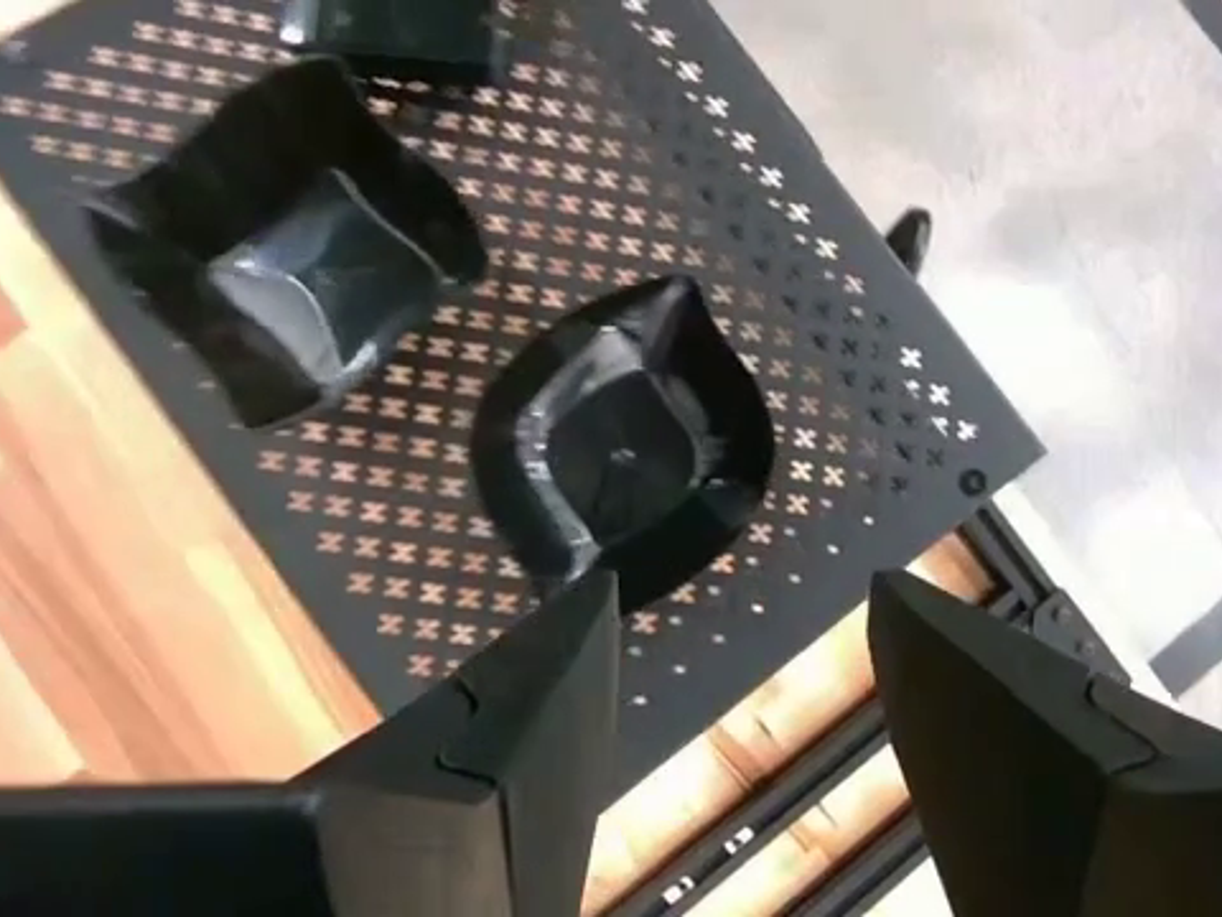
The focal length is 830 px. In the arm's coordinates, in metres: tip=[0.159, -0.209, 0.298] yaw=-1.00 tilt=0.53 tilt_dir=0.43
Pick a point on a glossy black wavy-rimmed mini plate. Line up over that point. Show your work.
Glossy black wavy-rimmed mini plate: at (291, 238)
Where the gripper would land: (672, 599)
Offset right in the image ≈ -0.124 m
Offset up in the image ≈ 0.114 m
Image right, in the arm's axes = (cos(yaw), sin(yaw)) = (cos(-1.00), sin(-1.00)) = (0.540, -0.841)
Image up, in the arm's axes = (-sin(yaw), cos(yaw)) = (0.841, 0.540)
Move = offset right × image right + offset up × image up = -0.124 × (0.540, -0.841) + 0.114 × (0.841, 0.540) = (0.029, 0.166) m
Goal = tip + move = (0.159, -0.209) + (0.029, 0.166) = (0.188, -0.043) m
Length of the move = √(0.029² + 0.166²) = 0.169 m
Lined up already (within 0.02 m)? 0.169 ≥ 0.02, so no
